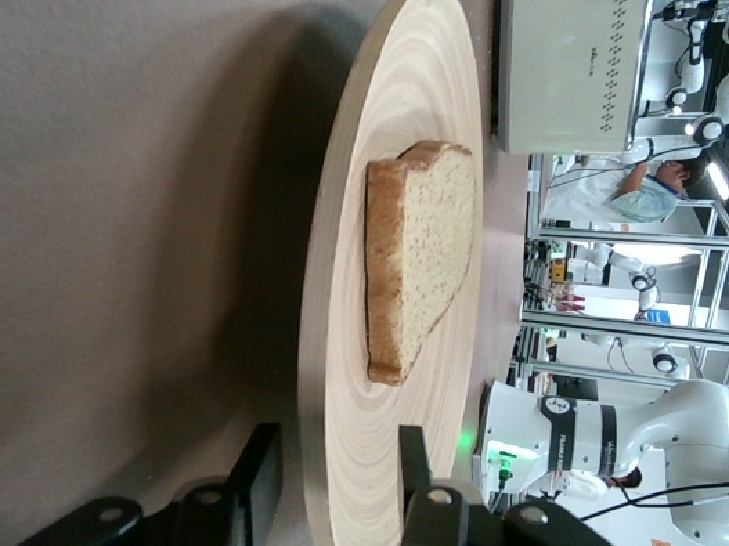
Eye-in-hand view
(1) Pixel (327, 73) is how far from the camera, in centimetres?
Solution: 23.8
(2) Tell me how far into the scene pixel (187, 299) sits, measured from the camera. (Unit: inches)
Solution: 6.4
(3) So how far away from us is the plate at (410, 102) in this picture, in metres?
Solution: 0.274
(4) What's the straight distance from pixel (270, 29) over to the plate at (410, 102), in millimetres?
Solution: 100
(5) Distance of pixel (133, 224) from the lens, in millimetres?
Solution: 139
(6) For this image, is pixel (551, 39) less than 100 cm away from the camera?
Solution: Yes.
